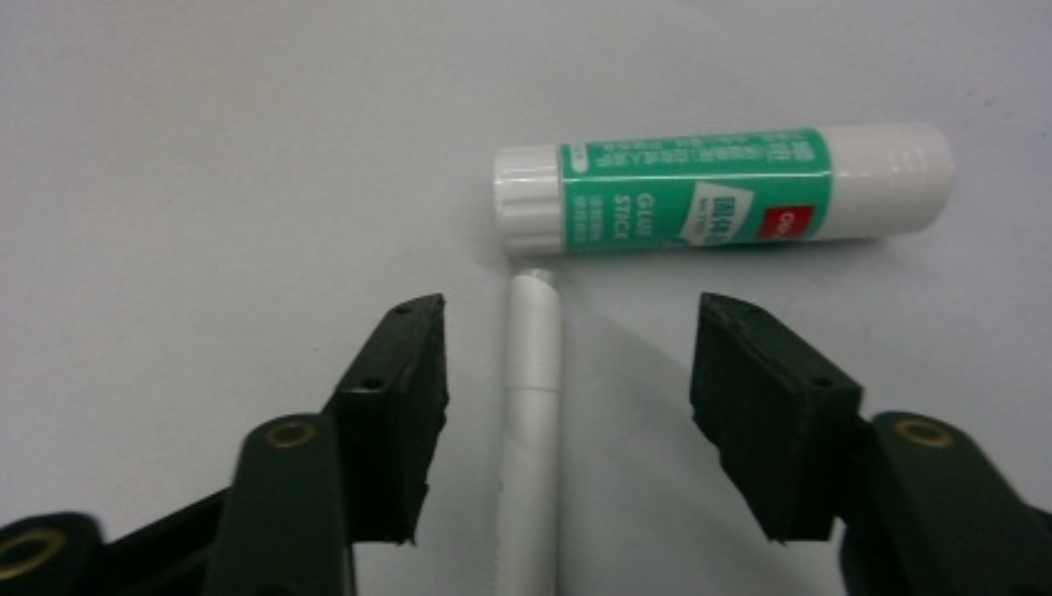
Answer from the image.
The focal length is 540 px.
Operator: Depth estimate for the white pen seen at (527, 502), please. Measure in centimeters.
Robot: 11.0 cm from the camera.
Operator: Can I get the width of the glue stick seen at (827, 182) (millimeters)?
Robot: Best guess: 23 mm.
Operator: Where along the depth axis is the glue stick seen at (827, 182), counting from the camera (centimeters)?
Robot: It's roughly 11.3 cm from the lens.
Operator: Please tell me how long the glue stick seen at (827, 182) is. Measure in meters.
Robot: Best guess, 0.096 m.
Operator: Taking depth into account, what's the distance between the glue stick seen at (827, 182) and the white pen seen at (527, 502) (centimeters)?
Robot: Close to 9.1 cm.
